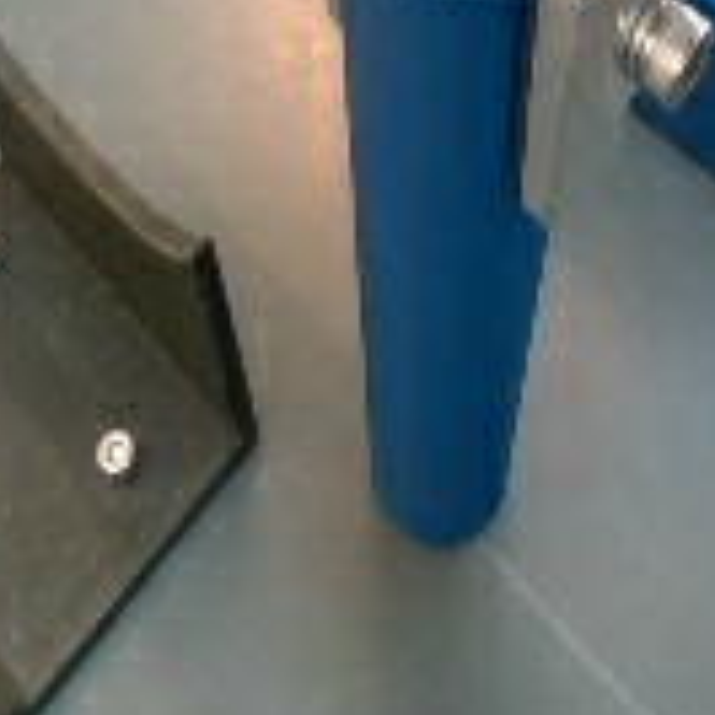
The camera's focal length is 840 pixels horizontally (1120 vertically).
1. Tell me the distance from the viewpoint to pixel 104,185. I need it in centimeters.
It's roughly 21.5 cm from the lens.
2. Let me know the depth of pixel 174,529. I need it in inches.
Somewhere near 9.3 in.
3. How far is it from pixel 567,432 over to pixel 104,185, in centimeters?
Just about 13.8 cm.
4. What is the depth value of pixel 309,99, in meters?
It's roughly 0.300 m from the lens.
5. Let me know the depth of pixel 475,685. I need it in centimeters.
Somewhere near 22.2 cm.
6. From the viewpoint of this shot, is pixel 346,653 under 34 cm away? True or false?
true
